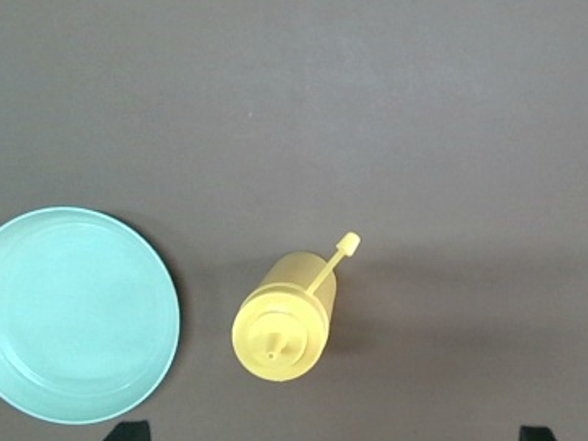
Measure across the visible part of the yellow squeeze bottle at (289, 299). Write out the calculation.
Actual size ≈ 5.3 cm
Endpoints: (257, 288), (330, 313)
Apparent size = sqrt((330 - 257)^2 + (313 - 288)^2) = 77 px
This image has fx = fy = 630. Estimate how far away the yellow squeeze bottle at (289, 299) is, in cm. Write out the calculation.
Distance = focal length * actual size / apparent size = 630 * 5.3 / 77 = 43.4 cm
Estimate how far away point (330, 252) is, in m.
0.573
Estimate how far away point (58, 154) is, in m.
0.567
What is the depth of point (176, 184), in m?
0.569
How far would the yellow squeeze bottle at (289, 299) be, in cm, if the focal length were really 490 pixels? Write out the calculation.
Distance = focal length * actual size / apparent size = 490 * 5.3 / 77 = 33.7 cm
